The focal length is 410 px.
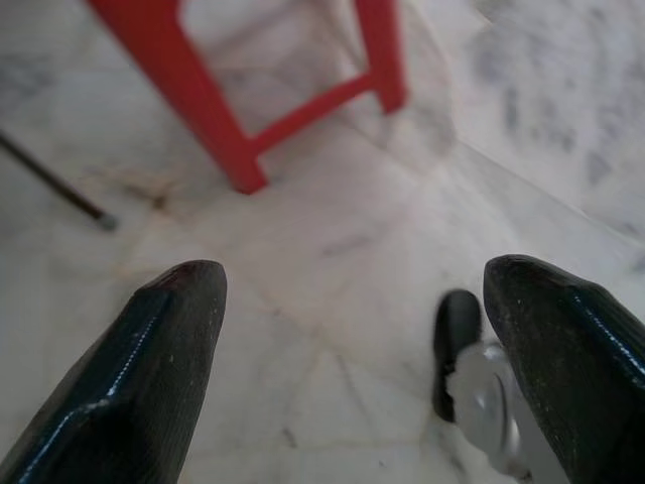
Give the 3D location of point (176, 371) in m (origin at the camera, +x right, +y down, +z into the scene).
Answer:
(-0.025, 0.022, 0.070)

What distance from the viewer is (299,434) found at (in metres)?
0.642

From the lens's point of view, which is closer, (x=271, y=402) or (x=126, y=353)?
(x=126, y=353)

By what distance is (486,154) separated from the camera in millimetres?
675

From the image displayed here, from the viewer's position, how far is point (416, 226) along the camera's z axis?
0.673 metres

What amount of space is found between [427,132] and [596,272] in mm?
342

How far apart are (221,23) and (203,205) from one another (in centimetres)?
37.7

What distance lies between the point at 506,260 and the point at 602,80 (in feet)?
2.486

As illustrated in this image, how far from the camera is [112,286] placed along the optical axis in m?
0.810

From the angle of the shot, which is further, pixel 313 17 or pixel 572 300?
pixel 313 17

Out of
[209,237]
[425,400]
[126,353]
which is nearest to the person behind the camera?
[126,353]

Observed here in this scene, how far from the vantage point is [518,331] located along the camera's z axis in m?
0.086

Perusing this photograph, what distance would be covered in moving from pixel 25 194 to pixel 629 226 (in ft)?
3.684

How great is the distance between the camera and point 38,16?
88.9 cm

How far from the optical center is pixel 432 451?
0.602 meters

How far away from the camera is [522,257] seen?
0.093 m

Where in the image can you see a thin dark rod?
[56,182]

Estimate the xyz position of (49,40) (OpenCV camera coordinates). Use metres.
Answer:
(-0.592, -0.429, 0.878)
